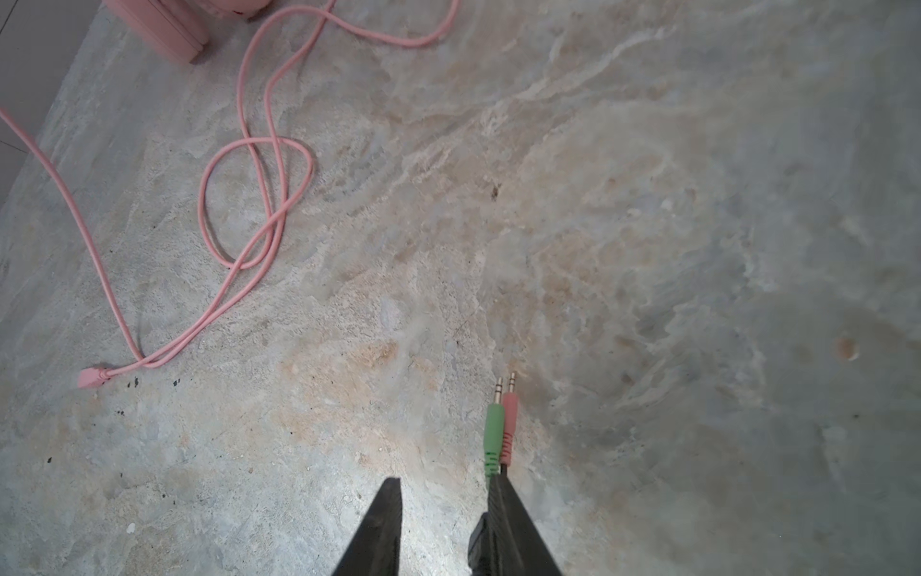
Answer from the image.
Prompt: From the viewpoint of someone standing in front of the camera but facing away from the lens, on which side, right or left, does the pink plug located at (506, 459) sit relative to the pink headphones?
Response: right

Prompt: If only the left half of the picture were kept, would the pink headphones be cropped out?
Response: no

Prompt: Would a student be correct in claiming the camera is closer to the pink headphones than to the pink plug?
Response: no

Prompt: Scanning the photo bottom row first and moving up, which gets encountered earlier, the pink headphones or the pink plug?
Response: the pink plug

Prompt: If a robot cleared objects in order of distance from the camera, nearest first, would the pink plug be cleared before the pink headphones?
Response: yes

